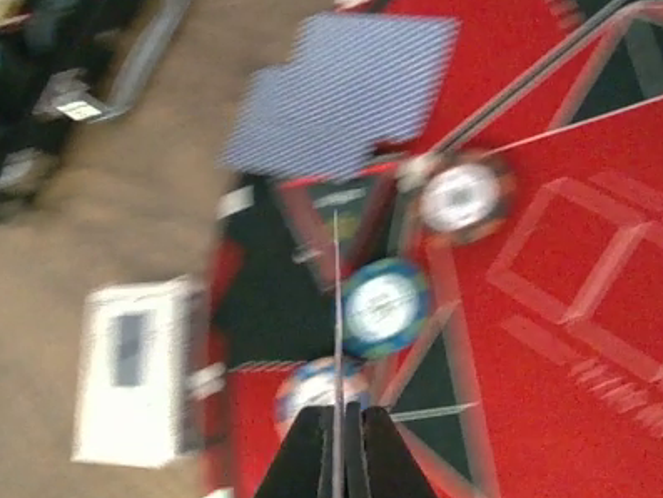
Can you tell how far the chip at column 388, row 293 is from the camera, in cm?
28.2
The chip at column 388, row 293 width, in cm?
3.9
